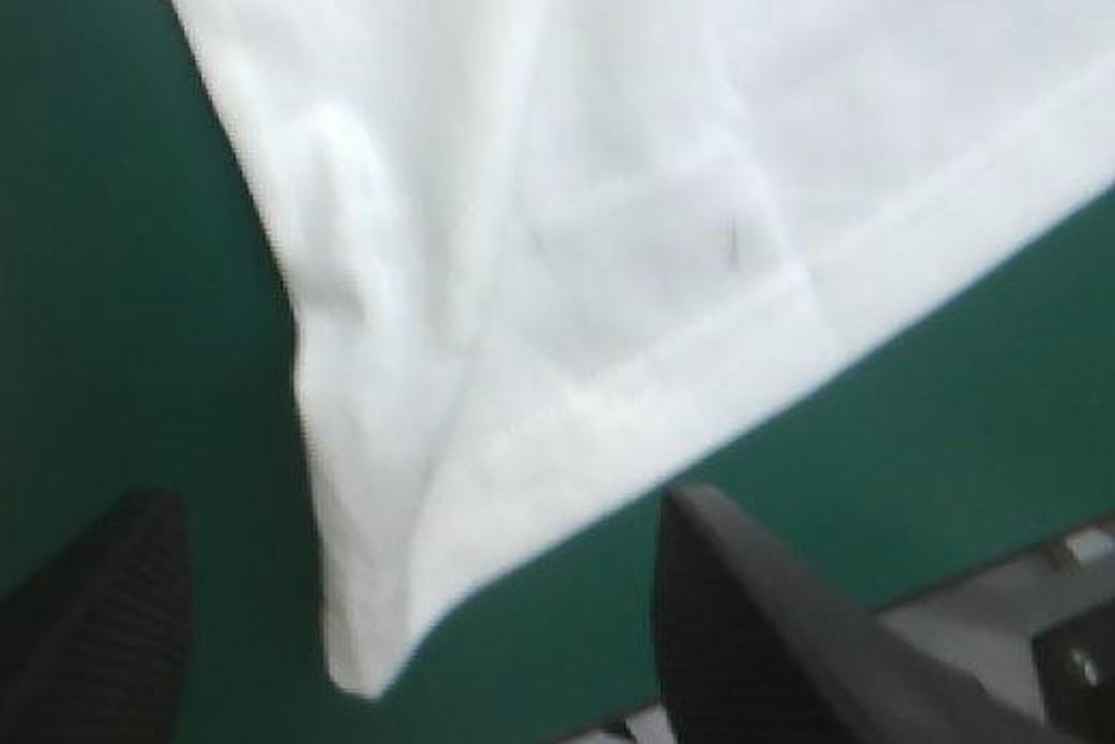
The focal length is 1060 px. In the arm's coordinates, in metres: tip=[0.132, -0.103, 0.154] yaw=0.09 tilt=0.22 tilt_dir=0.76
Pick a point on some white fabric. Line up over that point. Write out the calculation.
White fabric: at (622, 121)
Going straight down, the gripper lands at: (358, 372)
Offset right in the image ≈ 0.050 m
Offset up in the image ≈ 0.042 m
Image right, in the arm's axes = (cos(yaw), sin(yaw)) = (cos(0.09), sin(0.09)) = (0.996, 0.090)
Image up, in the arm's axes = (-sin(yaw), cos(yaw)) = (-0.090, 0.996)
Move = offset right × image right + offset up × image up = 0.050 × (0.996, 0.090) + 0.042 × (-0.090, 0.996) = (0.046, 0.046) m
New position = tip + move = (0.132, -0.103) + (0.046, 0.046) = (0.178, -0.057) m
Distance to move = √(0.046² + 0.046²) = 0.065 m
Lined up before the move (within 0.02 m)? 0.065 ≥ 0.02, so no
